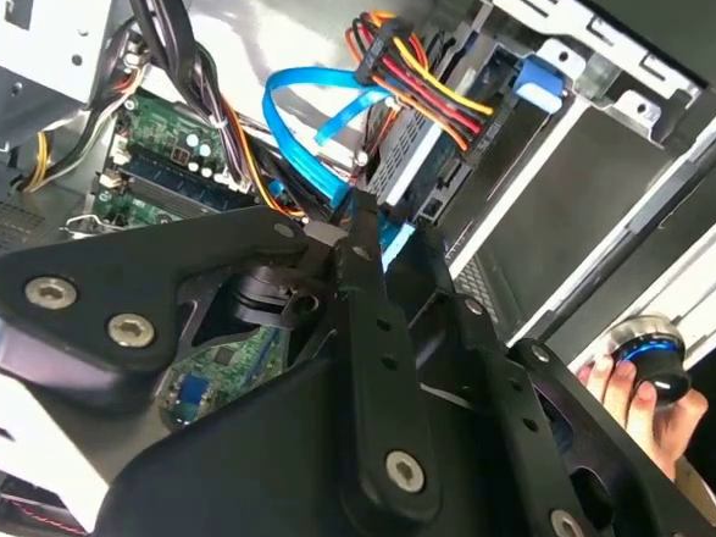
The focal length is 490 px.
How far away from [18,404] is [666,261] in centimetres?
20.4

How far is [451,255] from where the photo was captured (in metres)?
0.208

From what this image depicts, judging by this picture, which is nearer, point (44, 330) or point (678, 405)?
point (44, 330)

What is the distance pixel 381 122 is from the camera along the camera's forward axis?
259mm

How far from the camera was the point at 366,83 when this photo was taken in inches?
6.83

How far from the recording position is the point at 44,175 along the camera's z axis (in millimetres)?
314

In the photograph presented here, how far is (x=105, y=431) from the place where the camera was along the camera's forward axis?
0.209ft

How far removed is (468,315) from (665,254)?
0.112 metres

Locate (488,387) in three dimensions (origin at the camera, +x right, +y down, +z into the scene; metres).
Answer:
(0.024, 0.022, 0.090)

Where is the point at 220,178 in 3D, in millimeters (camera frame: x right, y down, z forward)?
(-91, -59, 317)

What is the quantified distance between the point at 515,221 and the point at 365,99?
120 millimetres

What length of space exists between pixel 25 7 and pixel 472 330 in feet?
0.536

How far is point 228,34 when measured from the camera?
0.297m

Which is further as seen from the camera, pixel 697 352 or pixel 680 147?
pixel 697 352

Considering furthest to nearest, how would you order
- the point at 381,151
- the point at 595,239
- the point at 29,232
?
the point at 29,232 → the point at 381,151 → the point at 595,239

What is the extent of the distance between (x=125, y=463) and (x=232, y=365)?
1.250ft

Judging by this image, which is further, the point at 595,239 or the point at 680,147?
the point at 595,239

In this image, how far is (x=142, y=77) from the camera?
281mm

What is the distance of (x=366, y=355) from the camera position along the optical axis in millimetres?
80

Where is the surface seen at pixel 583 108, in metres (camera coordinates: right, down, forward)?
(0.081, -0.058, 0.172)

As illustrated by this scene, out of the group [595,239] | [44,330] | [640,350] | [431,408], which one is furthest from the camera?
[640,350]

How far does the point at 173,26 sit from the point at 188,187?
0.466 ft

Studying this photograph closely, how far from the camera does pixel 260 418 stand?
69mm
